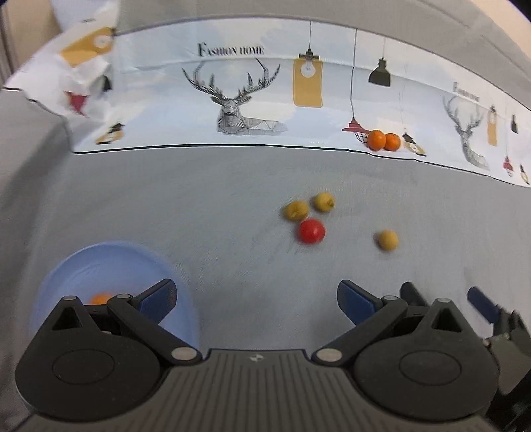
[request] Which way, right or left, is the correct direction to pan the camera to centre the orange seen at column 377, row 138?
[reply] right
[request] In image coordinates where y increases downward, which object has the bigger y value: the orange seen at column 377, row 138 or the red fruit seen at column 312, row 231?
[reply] the red fruit
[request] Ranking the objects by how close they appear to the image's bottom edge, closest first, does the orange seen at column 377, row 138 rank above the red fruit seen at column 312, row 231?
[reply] no
